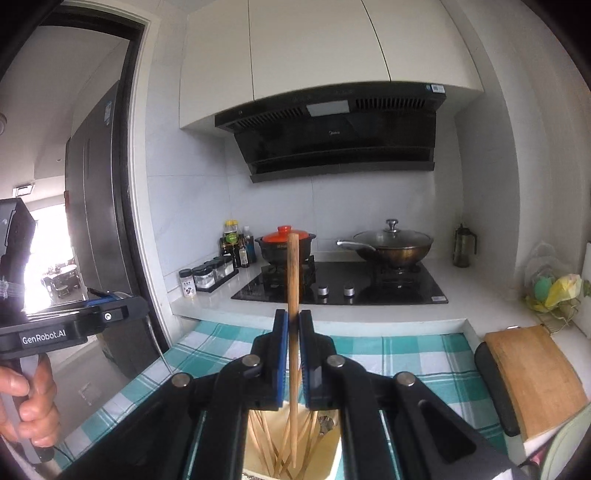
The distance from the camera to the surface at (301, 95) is 654 millimetres.
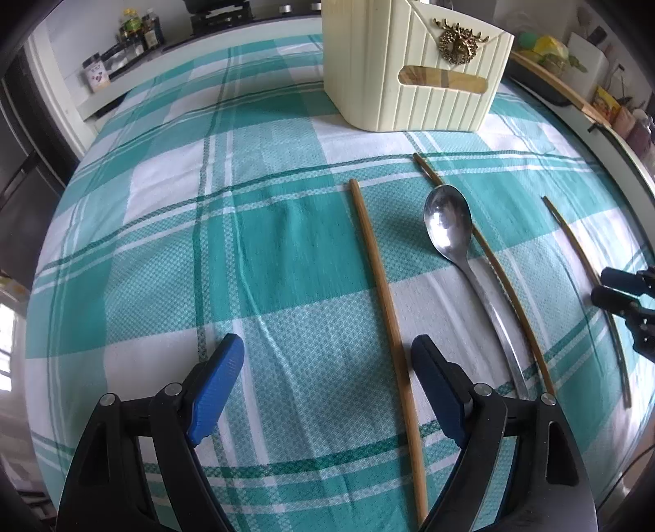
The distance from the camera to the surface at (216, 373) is 85 millimetres.
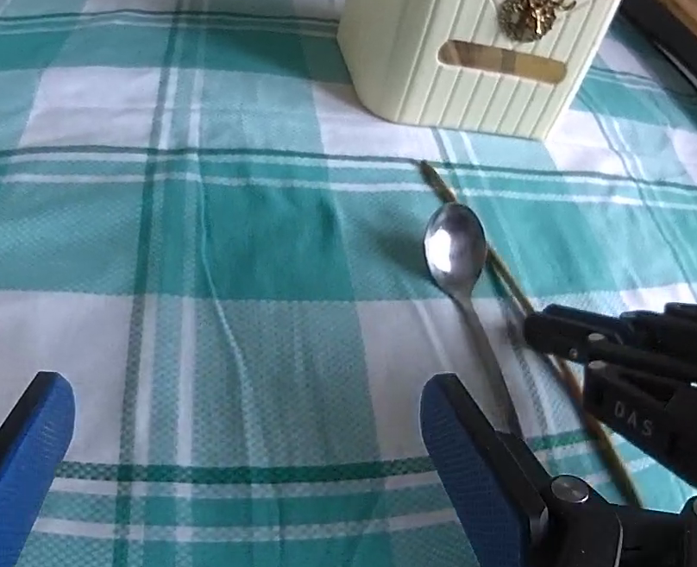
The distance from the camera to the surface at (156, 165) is 264 millimetres.
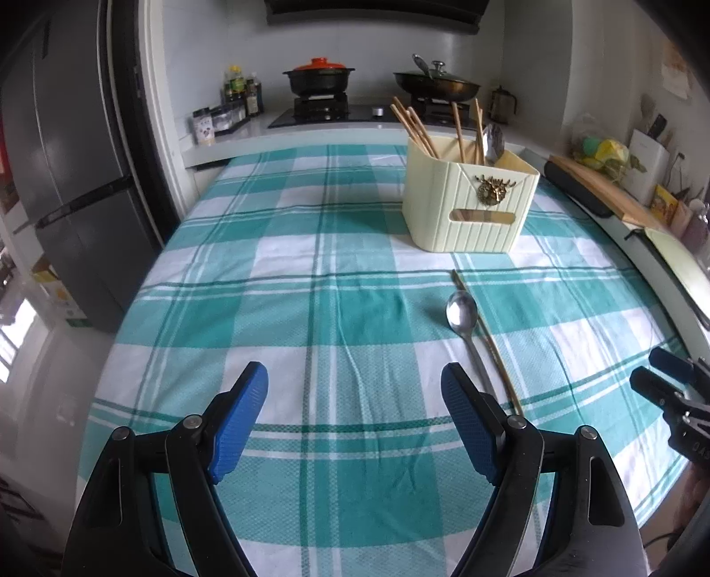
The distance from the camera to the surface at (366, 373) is 229 millimetres.
